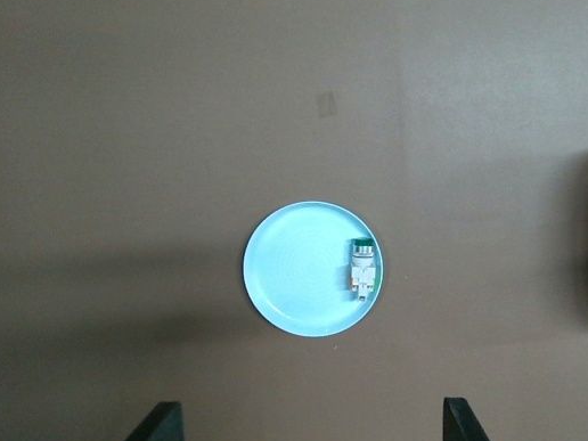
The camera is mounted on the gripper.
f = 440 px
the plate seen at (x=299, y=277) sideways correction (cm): left by 5.0
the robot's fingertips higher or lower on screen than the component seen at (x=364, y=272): lower
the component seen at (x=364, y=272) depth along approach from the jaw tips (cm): 40.5
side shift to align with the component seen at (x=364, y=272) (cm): right by 3.6
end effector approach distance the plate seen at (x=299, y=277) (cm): 43.6
